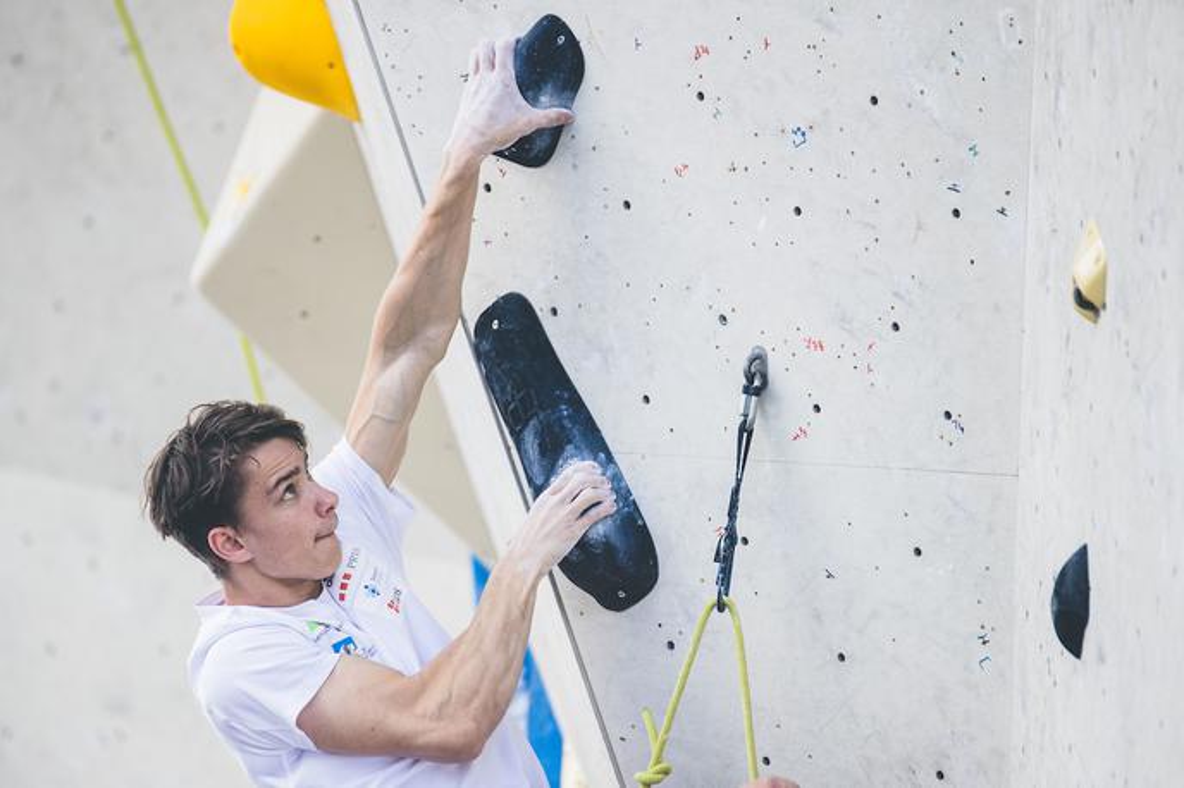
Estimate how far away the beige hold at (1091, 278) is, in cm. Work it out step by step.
Opposite edges: (1093, 222), (1087, 320)
Real size ≈ 11.9 cm
Size in the image = √((1093 − 1087)² + (320 − 222)²) = 98 px
Focal length ≈ 5480 px
Depth = focal length × real size ÷ size in the image = 5480 × 11.9 ÷ 98 = 665.4 cm
